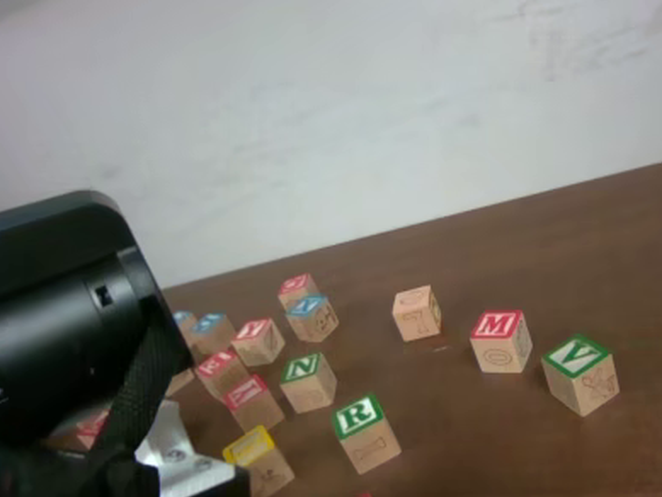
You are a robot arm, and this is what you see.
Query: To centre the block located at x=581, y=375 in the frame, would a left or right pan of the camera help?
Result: Right.
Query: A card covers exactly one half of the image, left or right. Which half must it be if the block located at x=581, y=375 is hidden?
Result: Right.
